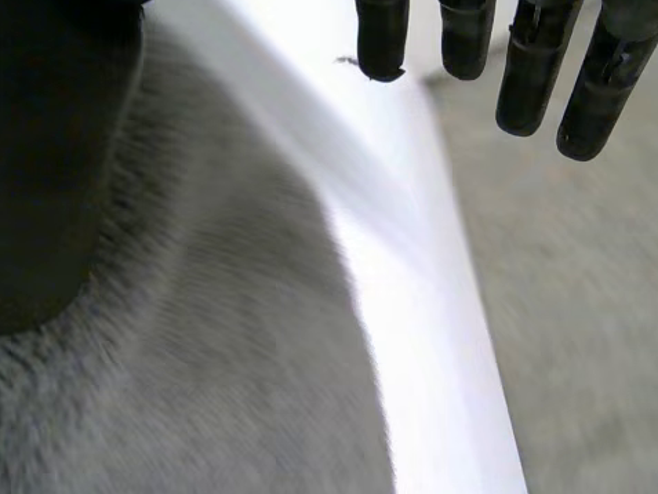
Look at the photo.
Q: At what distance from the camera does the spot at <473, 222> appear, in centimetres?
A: 65.9cm
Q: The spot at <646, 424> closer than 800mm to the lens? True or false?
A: True
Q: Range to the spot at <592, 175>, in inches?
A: 23.4in
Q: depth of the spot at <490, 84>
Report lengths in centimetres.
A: 67.4cm
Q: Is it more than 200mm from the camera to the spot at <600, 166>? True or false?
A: True
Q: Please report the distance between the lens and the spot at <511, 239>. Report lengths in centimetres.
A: 63.2cm
